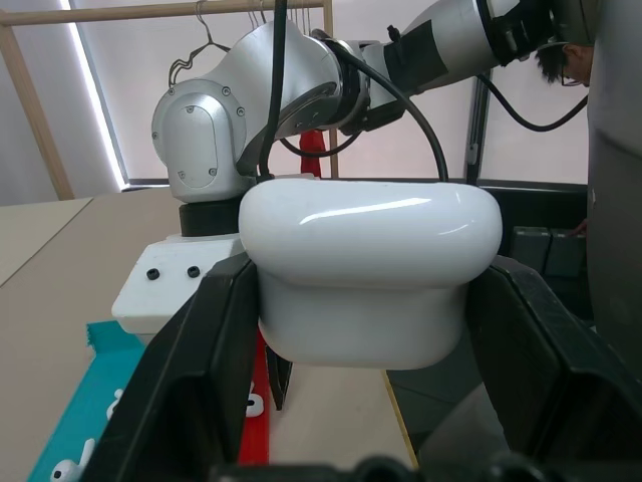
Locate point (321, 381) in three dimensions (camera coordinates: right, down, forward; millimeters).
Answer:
(0, 102, 290)

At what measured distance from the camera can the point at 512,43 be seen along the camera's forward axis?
284mm

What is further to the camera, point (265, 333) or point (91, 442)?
point (91, 442)

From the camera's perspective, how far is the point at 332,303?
0.09 metres

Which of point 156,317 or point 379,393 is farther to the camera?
point 379,393

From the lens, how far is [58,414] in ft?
0.92

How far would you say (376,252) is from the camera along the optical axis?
0.252 ft

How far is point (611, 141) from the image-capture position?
25.7 cm

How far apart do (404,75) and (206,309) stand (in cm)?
30.0

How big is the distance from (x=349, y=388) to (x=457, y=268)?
0.756ft

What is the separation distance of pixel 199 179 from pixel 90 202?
1.900 feet

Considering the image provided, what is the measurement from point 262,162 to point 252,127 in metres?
0.02

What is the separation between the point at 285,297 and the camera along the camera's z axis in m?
0.09

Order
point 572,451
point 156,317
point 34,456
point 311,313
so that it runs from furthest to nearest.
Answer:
1. point 34,456
2. point 156,317
3. point 311,313
4. point 572,451

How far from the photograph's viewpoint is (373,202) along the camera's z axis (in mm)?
79

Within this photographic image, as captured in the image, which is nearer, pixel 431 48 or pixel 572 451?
pixel 572 451

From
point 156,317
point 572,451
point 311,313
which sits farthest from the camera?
point 156,317

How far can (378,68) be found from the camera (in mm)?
310

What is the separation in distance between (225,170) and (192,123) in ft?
0.10

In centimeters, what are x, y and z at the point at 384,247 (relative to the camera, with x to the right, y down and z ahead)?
(1.2, 0.1, 7.6)

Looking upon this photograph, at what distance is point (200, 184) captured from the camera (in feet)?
0.72

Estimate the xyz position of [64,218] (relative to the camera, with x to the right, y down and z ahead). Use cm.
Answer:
(-41.6, -3.9, 63.3)

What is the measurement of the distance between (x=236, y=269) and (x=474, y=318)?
55 millimetres
